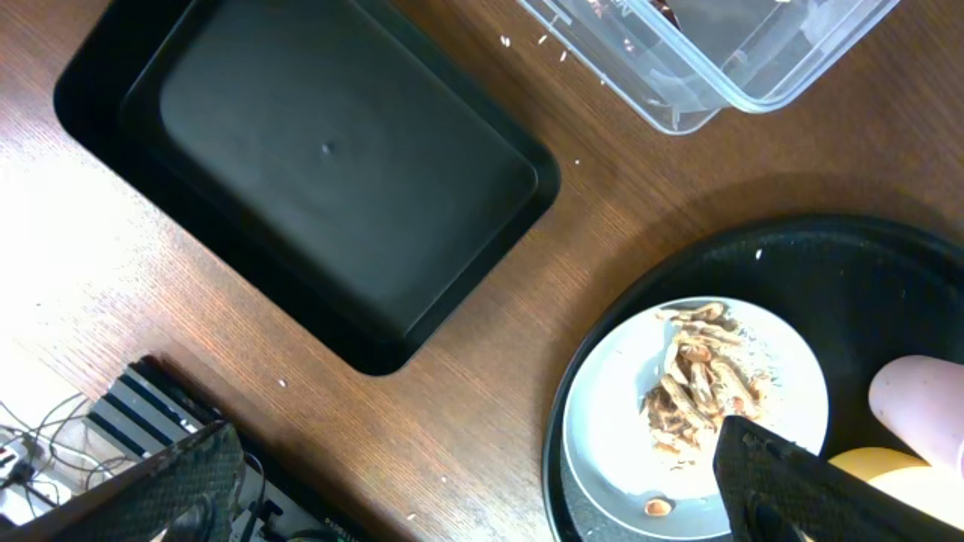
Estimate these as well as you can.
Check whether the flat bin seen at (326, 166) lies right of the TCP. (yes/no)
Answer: No
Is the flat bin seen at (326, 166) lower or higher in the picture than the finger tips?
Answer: Higher
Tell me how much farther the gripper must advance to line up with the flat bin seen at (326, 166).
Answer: About 269 mm
